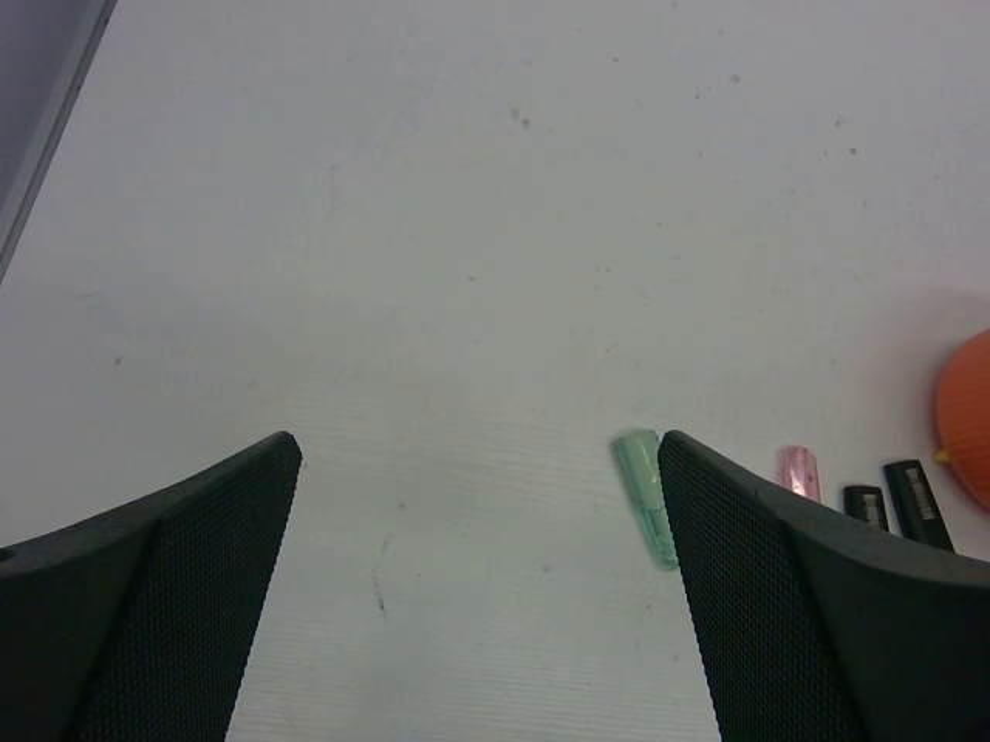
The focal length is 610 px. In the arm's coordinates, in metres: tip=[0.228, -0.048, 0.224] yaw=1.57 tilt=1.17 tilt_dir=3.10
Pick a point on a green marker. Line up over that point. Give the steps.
Green marker: at (645, 492)
Spot straight below the gripper: (451, 537)
Gap right in the image ≈ 0.116 m
Gap up in the image ≈ 0.026 m
Image right, in the arm's axes = (cos(yaw), sin(yaw)) = (cos(1.57), sin(1.57)) = (0.001, 1.000)
Image up, in the arm's axes = (-sin(yaw), cos(yaw)) = (-1.000, 0.001)
Move = gap right × image right + gap up × image up = 0.116 × (0.001, 1.000) + 0.026 × (-1.000, 0.001) = (-0.026, 0.116) m
New position = tip + move = (0.228, -0.048) + (-0.026, 0.116) = (0.202, 0.068) m
Length of the move = √((-0.026)² + 0.116²) = 0.119 m
Lined up before the move (within 0.02 m)? 0.119 ≥ 0.02, so no
